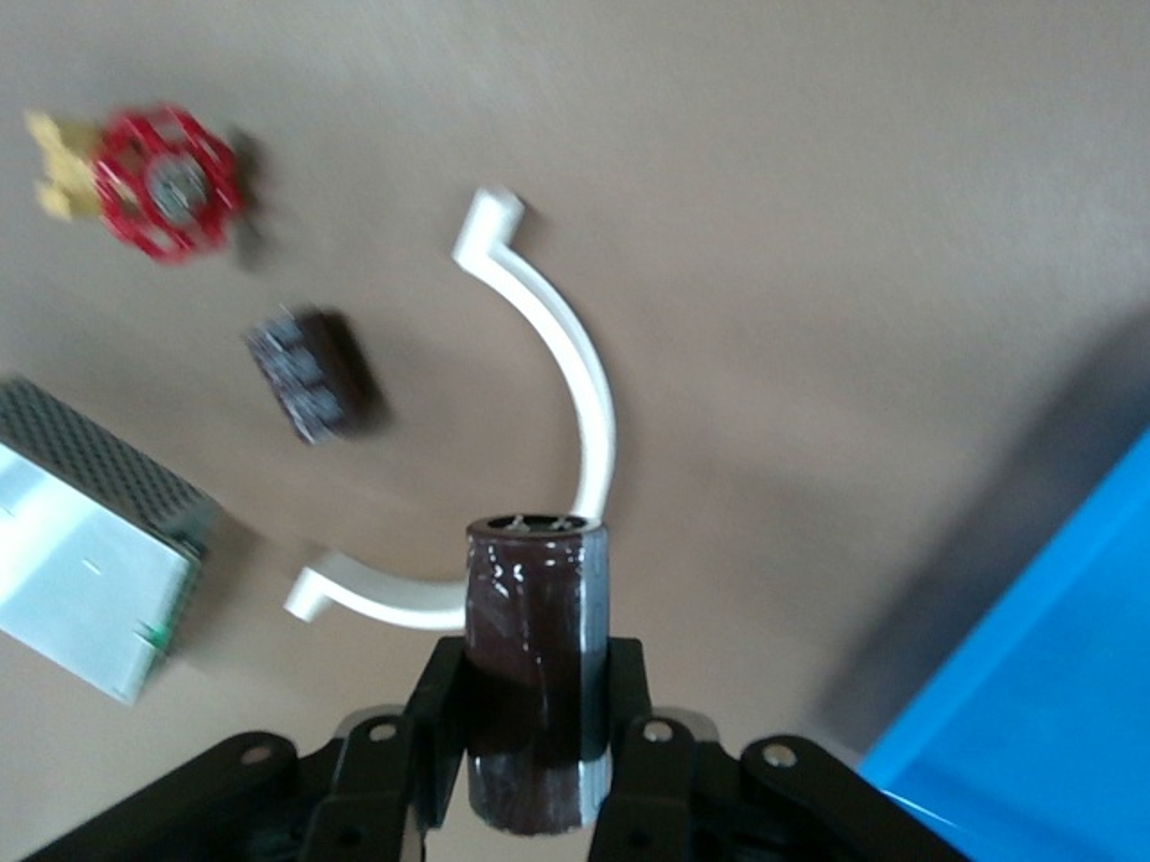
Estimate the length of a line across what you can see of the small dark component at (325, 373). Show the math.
True size: about 3.8 cm
Opposite edges: (275, 398), (362, 355)
Size in the image = sqrt((362 - 275)^2 + (398 - 355)^2) = 97 px
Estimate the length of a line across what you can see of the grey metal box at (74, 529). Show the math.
True size: about 10.2 cm
Opposite edges: (9, 632), (129, 445)
Size in the image = sqrt((129 - 9)^2 + (632 - 445)^2) = 222 px
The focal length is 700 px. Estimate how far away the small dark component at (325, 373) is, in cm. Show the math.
Depth = focal length * true size / size in the image = 700 * 3.8 / 97 = 27.4 cm
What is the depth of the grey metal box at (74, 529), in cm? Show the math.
Depth = focal length * true size / size in the image = 700 * 10.2 / 222 = 32.2 cm
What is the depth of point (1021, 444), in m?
0.248
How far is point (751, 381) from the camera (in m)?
0.258
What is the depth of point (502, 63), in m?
0.236
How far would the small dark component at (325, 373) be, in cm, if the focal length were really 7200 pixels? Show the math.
Depth = focal length * true size / size in the image = 7200 * 3.8 / 97 = 282.1 cm
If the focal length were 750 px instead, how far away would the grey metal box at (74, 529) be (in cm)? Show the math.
Depth = focal length * true size / size in the image = 750 * 10.2 / 222 = 34.5 cm
